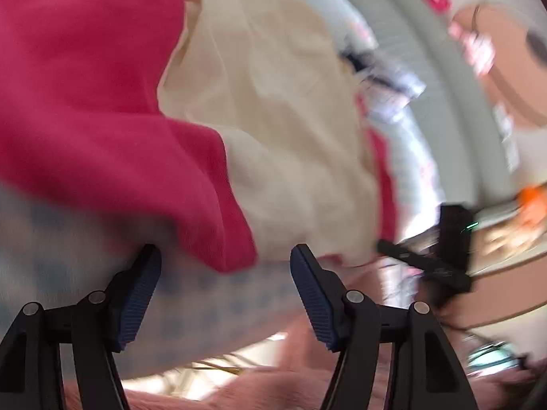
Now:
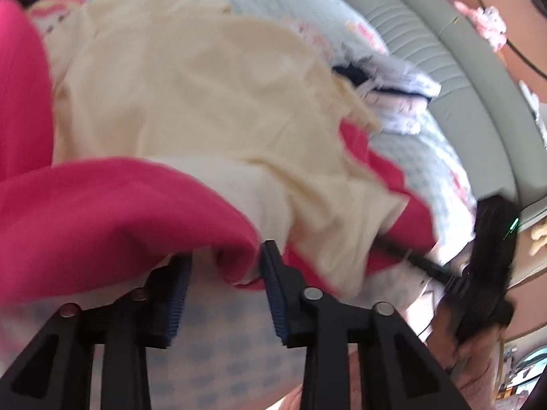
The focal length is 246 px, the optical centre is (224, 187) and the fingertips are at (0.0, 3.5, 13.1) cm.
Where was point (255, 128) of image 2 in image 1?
[296, 79]
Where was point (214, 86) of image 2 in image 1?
[273, 41]
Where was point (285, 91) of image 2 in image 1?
[321, 60]
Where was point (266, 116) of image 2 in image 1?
[304, 73]
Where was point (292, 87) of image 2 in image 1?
[324, 57]
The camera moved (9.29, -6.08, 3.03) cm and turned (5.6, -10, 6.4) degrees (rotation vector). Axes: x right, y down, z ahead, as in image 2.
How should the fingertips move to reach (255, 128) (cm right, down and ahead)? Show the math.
Same point in image 1: (296, 79)
Lens distortion: too large to triangulate
Depth by eye ≈ 23.7 cm
Right of the camera ≈ 3.1 cm
Down from the camera ≈ -5.8 cm
Offset = (right, down, depth) - fingertips = (3.1, -5.8, 23.7) - (0.0, 3.5, 13.1) = (3.1, -9.3, 10.6) cm
Would closing now pinch that exact spot? no
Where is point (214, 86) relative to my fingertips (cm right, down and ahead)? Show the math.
Same point in image 1: (273, 41)
Lens distortion: too large to triangulate
Depth by eye ≈ 23.0 cm
Right of the camera ≈ -1.0 cm
Down from the camera ≈ -10.1 cm
Offset = (right, down, depth) - fingertips = (-1.0, -10.1, 23.0) - (0.0, 3.5, 13.1) = (-1.0, -13.6, 9.9) cm
Would closing now pinch that exact spot? no
